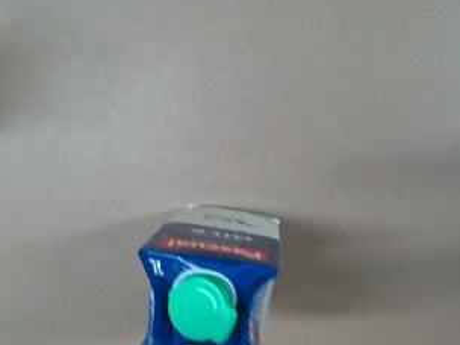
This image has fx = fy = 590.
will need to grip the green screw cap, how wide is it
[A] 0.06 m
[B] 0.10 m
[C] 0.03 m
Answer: [C] 0.03 m
